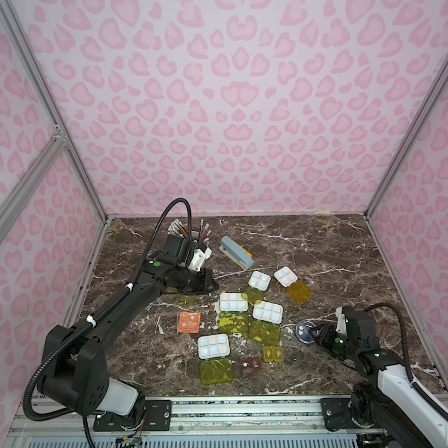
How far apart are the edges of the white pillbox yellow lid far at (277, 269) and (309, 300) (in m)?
0.153
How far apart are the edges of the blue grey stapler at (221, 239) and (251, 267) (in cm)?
15.8
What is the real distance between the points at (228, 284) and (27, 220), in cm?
66.5
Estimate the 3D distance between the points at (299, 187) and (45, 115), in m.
0.945
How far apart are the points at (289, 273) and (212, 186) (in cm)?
46.7
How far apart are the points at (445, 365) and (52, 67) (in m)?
1.499
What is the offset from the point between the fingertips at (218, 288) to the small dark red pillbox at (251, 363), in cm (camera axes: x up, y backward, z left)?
-23.1, -1.8, -9.9
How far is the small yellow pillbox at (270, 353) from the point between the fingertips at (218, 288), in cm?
25.5
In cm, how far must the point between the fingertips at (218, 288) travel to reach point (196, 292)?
10.6
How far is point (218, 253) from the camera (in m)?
1.101
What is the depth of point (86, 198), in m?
1.146
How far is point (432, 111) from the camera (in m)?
0.888
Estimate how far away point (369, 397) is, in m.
0.644
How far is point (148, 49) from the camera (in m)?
0.800
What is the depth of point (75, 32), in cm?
76.6
